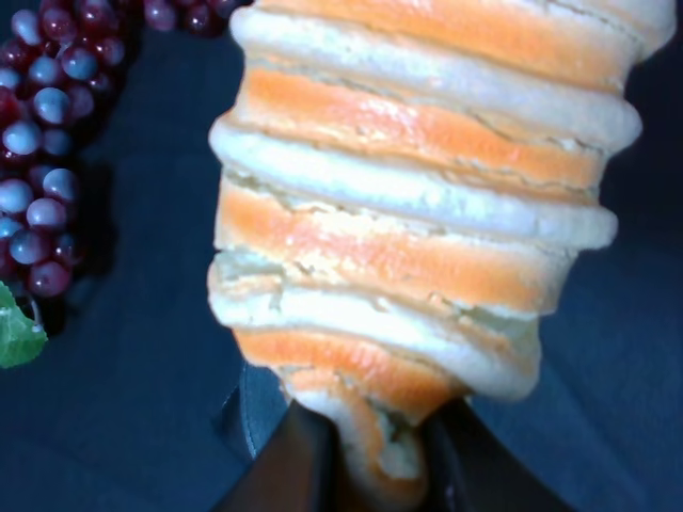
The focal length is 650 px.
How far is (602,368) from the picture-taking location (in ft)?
0.946

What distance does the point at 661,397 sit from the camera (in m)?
0.280

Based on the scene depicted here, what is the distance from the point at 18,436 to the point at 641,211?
0.346 meters

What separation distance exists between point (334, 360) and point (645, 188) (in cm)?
25.1

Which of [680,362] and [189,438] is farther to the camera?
[189,438]

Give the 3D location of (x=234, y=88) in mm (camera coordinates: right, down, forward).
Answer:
(-59, -91, 362)

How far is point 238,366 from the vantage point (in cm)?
33.6

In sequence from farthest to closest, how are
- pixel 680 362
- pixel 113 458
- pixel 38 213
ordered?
pixel 113 458, pixel 38 213, pixel 680 362

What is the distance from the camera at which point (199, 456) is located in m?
0.335

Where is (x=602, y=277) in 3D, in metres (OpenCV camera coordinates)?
(0.118, 0.011, 0.294)

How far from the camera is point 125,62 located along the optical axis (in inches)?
15.13

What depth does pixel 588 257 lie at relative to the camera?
0.296 meters

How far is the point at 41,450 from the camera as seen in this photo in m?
0.362

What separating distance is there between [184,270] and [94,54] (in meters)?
0.134

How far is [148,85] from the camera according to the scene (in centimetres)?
37.8

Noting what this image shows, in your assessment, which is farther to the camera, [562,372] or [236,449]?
[236,449]

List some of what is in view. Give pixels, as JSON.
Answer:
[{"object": "green leaf", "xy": [16, 336]}, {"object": "roll", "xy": [416, 213]}]

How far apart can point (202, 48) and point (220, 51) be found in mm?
12
